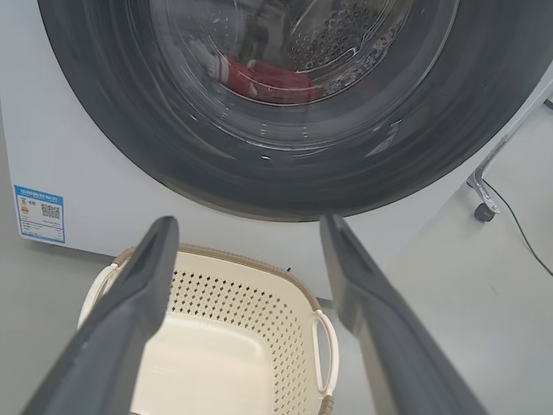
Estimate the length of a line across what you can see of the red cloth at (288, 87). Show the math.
Physical size ≈ 12.1 cm
Edges: (229, 73), (321, 96)
Size in pixels = √((321 − 229)² + (96 − 73)²) = 95 px
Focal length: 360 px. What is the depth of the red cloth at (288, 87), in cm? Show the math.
Distance = focal length × physical size / size in pixels = 360 × 12.1 / 95 = 45.9 cm
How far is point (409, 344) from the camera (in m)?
0.061
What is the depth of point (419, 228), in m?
0.510
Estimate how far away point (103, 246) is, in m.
0.535
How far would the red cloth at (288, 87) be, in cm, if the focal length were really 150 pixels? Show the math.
Distance = focal length × physical size / size in pixels = 150 × 12.1 / 95 = 19.1 cm
